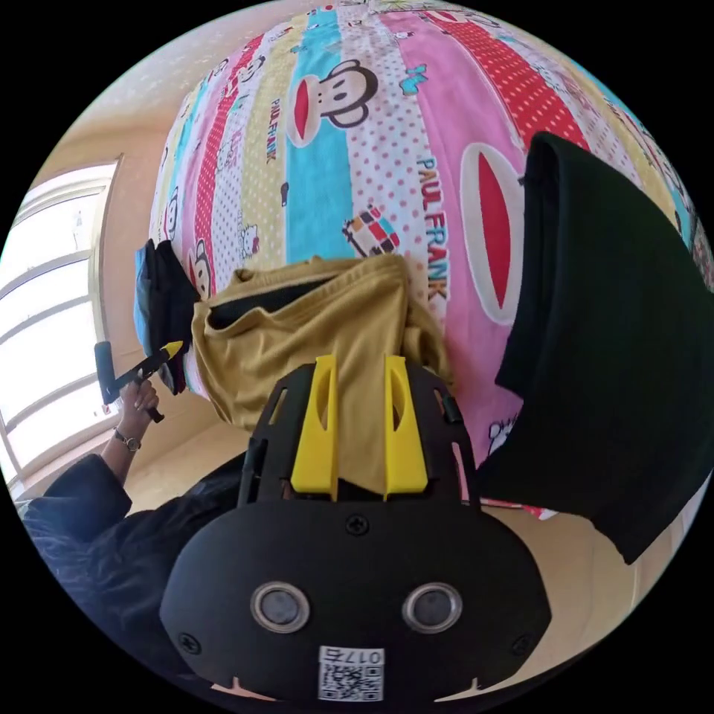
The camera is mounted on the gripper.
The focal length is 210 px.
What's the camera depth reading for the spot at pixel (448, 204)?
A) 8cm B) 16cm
B) 16cm

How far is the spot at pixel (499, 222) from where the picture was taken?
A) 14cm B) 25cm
A) 14cm

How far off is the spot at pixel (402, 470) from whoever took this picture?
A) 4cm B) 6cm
B) 6cm

